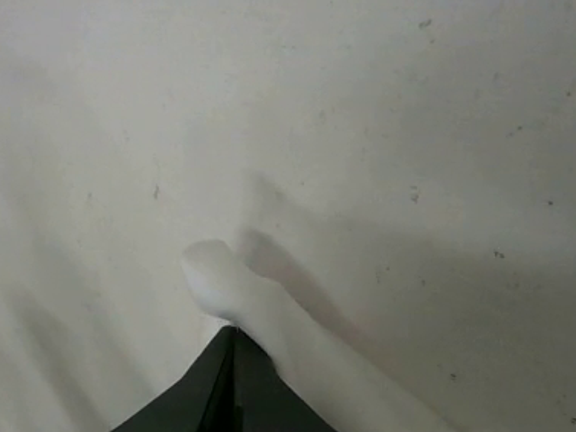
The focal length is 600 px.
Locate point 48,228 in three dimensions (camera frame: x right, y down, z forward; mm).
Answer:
(-115, 6, 282)

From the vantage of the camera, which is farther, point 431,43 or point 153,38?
point 153,38

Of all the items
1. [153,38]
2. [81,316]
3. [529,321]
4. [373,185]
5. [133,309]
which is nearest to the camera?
[529,321]

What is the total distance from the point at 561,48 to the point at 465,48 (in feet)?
0.05

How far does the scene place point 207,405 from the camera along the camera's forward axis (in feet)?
0.30

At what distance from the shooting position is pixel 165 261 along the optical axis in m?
0.20

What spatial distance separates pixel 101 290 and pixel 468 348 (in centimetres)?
17.3

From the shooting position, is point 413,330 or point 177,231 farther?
point 177,231

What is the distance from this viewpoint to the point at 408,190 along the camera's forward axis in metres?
0.12

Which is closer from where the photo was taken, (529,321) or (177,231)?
(529,321)

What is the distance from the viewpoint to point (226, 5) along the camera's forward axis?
0.481ft

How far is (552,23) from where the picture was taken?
0.09 meters

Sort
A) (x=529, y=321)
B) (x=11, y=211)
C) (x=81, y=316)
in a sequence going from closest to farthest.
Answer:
(x=529, y=321)
(x=81, y=316)
(x=11, y=211)

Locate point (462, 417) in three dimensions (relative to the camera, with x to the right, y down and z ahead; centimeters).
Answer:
(3.3, 3.9, 11.4)

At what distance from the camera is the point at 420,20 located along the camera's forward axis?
10.6cm

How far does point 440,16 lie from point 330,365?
0.247 feet

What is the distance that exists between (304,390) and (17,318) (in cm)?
28.6

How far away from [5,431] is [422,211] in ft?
1.57

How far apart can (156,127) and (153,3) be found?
35 mm

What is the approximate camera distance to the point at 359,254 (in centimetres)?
12.7

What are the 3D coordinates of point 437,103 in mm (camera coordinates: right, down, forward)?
(26, -19, 107)

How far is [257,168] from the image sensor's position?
0.490 feet

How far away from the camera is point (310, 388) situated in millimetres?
134
